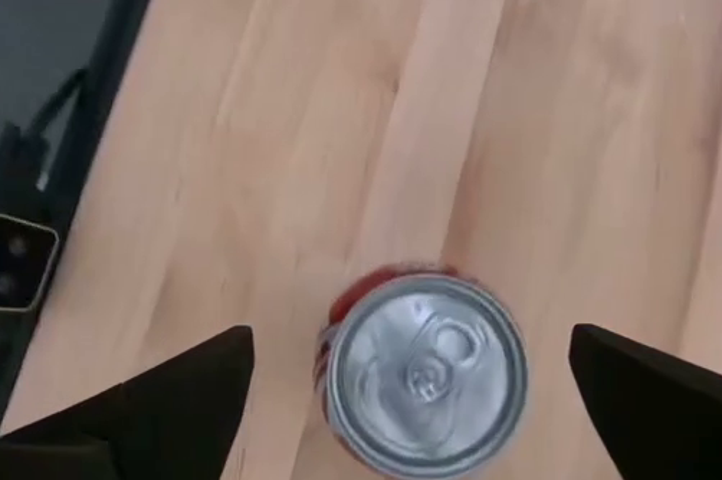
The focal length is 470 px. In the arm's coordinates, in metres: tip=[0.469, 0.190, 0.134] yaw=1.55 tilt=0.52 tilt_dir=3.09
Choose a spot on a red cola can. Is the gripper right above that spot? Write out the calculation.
Red cola can: at (423, 377)
Where the gripper would land: (411, 340)
Gap right in the picture ~ 0.003 m
Gap up in the picture ~ -0.010 m
Picture right, in the arm's axes = (cos(yaw), sin(yaw)) = (cos(1.55), sin(1.55)) = (0.021, 1.000)
Picture up, in the arm's axes = (-sin(yaw), cos(yaw)) = (-1.000, 0.021)
Move = gap right * picture right + gap up * picture up = 0.003 * (0.021, 1.000) + (-0.010) * (-1.000, 0.021) = (0.010, 0.003) m
Target = tip + move = (0.469, 0.190) + (0.010, 0.003) = (0.479, 0.193) m
Distance to move = sqrt(0.010**2 + 0.003**2) = 0.010 m
Lined up (within 0.02 m)? 0.010 < 0.02, so yes
